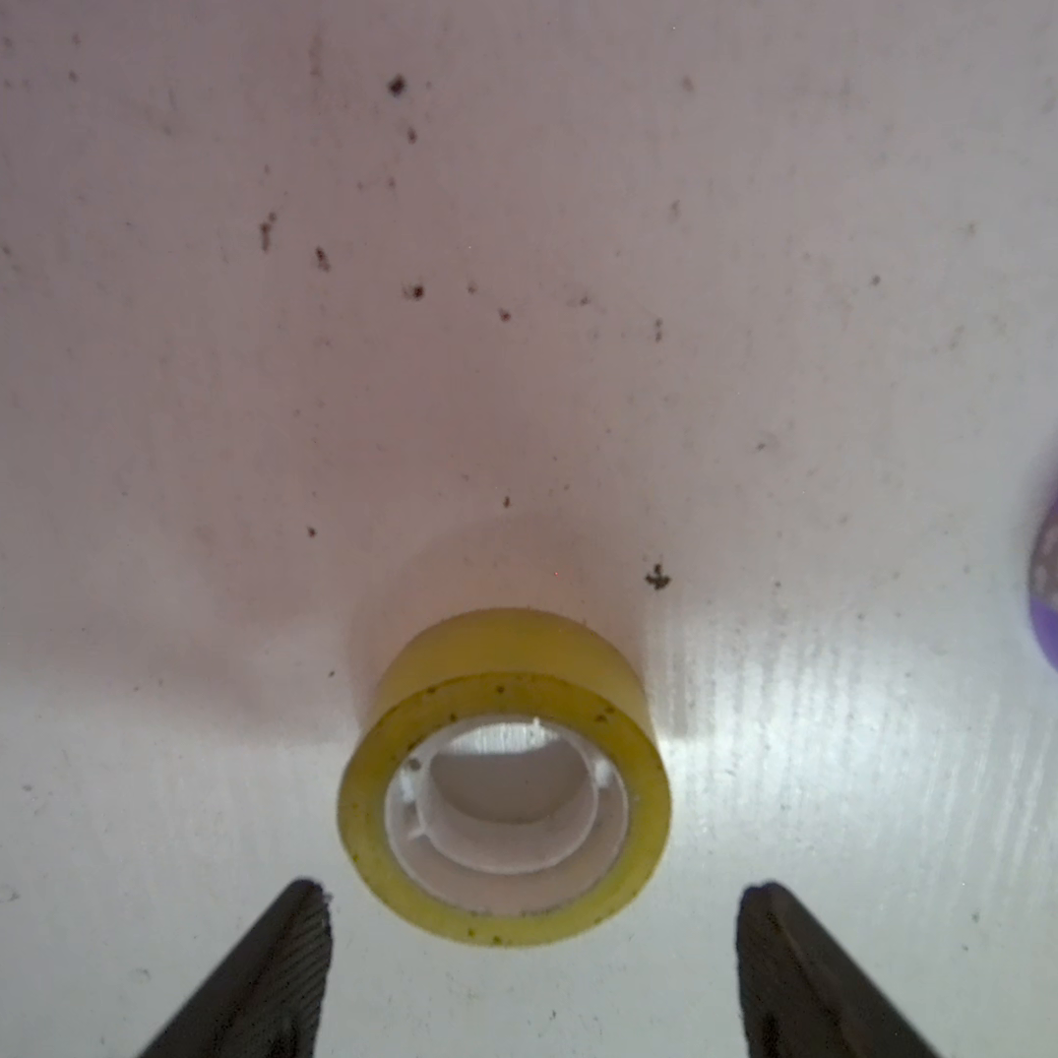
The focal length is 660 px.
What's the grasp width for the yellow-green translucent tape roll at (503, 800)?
~0.046 meters
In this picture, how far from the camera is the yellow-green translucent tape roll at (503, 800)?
~0.118 meters
